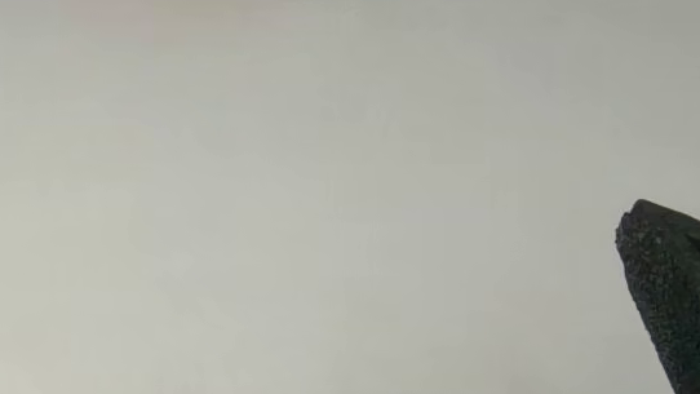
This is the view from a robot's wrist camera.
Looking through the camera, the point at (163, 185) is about 33 cm away.
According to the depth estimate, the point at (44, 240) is 30 cm from the camera.
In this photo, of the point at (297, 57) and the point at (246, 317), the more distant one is the point at (297, 57).
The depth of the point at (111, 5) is 44 cm.
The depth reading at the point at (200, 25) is 43 cm.
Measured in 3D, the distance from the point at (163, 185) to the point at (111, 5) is 16 cm.
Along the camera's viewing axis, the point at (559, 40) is 42 cm out.
